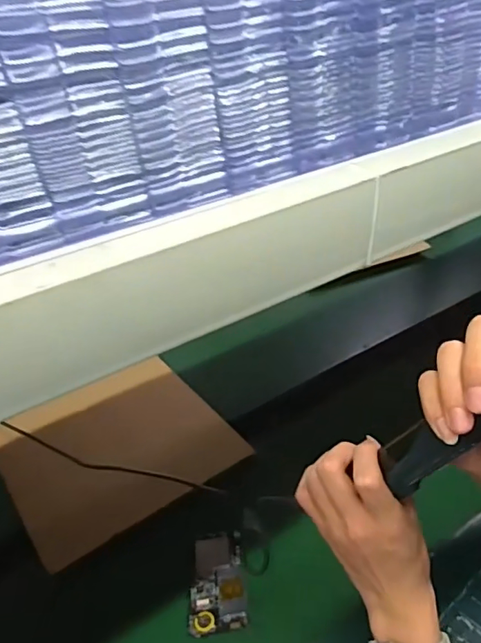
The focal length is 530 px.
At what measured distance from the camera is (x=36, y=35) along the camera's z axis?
0.22 metres

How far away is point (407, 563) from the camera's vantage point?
36.4cm

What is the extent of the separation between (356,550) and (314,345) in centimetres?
76.1

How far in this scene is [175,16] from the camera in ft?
0.78

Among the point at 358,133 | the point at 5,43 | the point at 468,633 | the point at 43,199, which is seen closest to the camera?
the point at 5,43

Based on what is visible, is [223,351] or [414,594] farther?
[223,351]

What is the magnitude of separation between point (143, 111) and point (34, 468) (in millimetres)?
725

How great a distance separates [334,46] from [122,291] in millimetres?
163

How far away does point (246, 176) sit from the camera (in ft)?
0.92

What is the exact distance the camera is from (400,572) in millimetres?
364

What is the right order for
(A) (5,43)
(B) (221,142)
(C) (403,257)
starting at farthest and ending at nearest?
(C) (403,257) → (B) (221,142) → (A) (5,43)

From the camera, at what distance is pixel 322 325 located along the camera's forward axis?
1.11 m

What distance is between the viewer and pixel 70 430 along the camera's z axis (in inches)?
33.23

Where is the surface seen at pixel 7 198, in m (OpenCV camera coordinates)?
(-0.091, -0.047, 0.231)

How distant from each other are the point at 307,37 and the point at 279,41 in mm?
16

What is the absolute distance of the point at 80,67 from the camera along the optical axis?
22.7 centimetres

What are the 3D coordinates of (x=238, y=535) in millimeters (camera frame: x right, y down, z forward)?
(-1, 265, 631)

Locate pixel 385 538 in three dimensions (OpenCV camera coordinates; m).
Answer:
(0.103, 0.154, 0.352)

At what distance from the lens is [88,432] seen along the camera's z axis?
2.808 feet

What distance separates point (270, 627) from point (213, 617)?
0.207 ft

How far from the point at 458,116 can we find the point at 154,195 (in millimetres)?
211

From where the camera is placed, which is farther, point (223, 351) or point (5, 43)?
point (223, 351)

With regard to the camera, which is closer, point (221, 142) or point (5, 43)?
point (5, 43)
